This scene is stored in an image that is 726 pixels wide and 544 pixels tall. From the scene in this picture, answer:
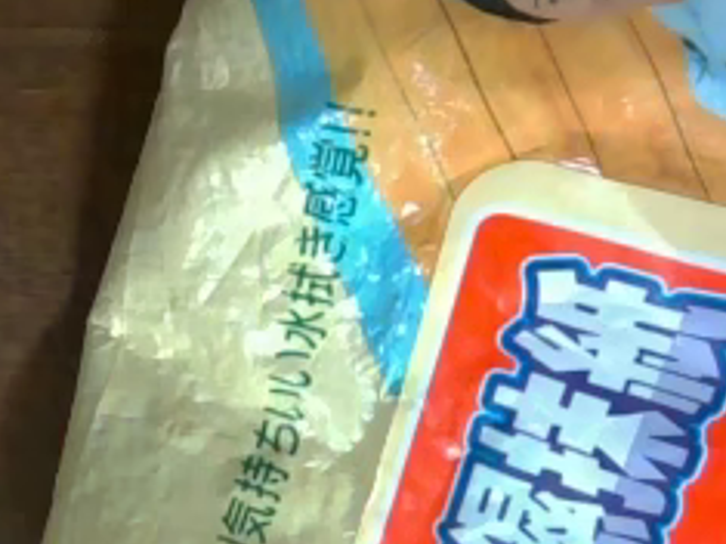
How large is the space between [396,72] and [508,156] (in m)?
0.018

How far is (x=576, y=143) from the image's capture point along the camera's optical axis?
0.133 meters

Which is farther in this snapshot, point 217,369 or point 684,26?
point 217,369

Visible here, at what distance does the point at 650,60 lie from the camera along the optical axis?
0.129 meters

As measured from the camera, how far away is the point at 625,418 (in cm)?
14.1

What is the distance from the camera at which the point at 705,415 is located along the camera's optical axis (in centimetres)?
13.9

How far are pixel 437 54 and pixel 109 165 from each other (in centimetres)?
5.8

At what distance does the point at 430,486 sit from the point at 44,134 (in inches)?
3.17

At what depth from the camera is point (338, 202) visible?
140 millimetres

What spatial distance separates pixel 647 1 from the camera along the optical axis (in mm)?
128

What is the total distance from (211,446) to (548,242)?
6.0 centimetres

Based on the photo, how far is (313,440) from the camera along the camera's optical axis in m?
0.154

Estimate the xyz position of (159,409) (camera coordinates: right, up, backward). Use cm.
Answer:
(-3.3, -2.2, -15.7)

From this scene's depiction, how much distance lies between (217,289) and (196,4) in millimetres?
41

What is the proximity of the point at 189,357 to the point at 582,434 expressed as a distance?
58 millimetres

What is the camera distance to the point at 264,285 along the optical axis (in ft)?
0.485

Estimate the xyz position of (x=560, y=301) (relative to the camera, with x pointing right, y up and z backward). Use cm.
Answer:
(2.5, -0.4, -14.0)

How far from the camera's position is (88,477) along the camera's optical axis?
0.516 feet

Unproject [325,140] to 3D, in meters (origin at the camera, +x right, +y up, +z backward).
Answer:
(-0.005, 0.018, -0.137)
